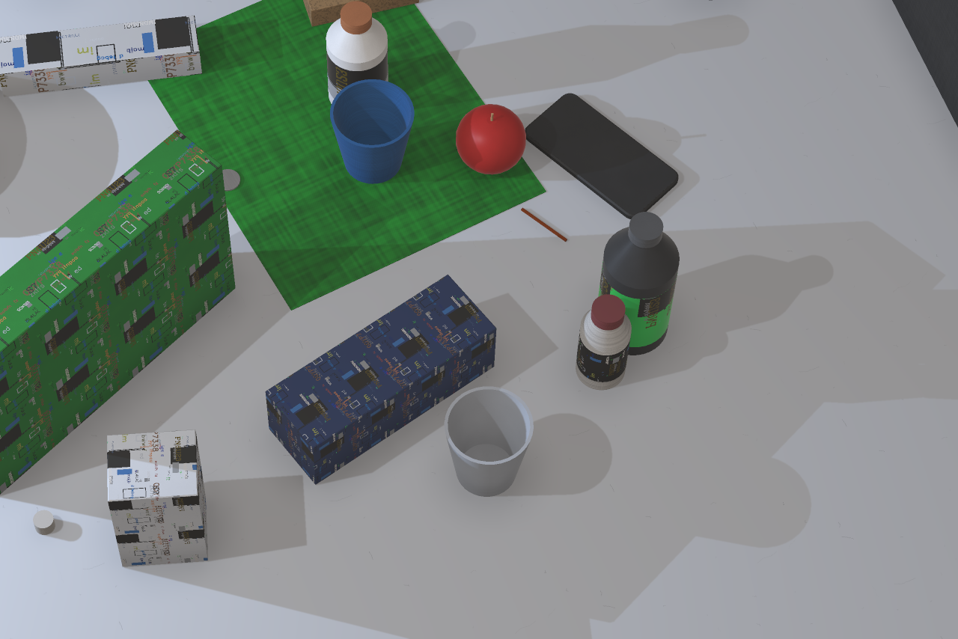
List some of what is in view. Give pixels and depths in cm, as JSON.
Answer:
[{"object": "box", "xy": [381, 378], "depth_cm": 220.1}]

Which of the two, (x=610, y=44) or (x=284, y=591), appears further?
(x=610, y=44)

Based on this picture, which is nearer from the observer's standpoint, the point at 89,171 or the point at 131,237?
the point at 131,237

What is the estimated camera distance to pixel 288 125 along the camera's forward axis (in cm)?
242.8

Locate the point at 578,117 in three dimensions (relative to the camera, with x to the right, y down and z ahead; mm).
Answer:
(97, -198, 2432)

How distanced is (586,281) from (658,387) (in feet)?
0.43

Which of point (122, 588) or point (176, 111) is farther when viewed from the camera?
point (176, 111)

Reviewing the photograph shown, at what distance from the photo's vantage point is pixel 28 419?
2165mm

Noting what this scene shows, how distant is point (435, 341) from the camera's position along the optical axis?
2.22m

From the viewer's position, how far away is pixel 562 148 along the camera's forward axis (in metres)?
2.41

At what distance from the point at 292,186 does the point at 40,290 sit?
0.38 metres

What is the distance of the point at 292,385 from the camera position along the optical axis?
2.20 metres

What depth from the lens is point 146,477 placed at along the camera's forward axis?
208.0 cm

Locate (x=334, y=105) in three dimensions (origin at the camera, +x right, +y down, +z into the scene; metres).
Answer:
(-0.137, -0.203, 2.347)

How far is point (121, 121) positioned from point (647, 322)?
567mm

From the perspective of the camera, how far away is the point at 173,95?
96.18 inches

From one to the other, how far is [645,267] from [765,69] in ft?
1.24

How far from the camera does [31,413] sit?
7.091 feet
